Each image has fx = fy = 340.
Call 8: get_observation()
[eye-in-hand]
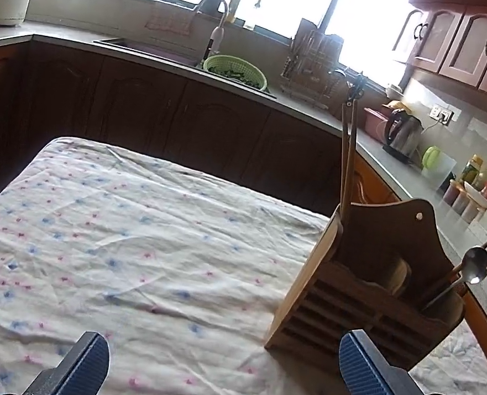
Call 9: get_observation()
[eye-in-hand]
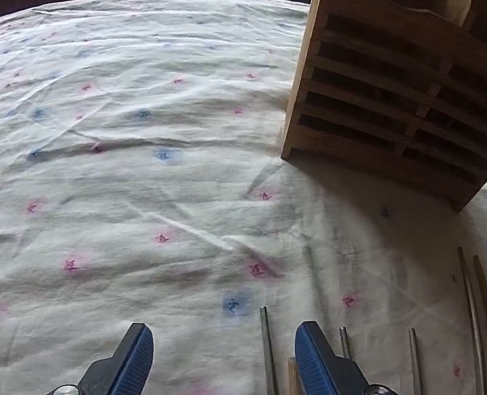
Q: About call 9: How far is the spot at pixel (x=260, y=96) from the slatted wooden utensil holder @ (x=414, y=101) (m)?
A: 0.117 m
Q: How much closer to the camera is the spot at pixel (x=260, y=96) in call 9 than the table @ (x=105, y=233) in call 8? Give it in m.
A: 0.105 m
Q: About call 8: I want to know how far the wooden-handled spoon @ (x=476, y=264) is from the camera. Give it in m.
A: 0.267 m
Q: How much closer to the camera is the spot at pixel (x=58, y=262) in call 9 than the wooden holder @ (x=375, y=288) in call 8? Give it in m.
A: 0.115 m
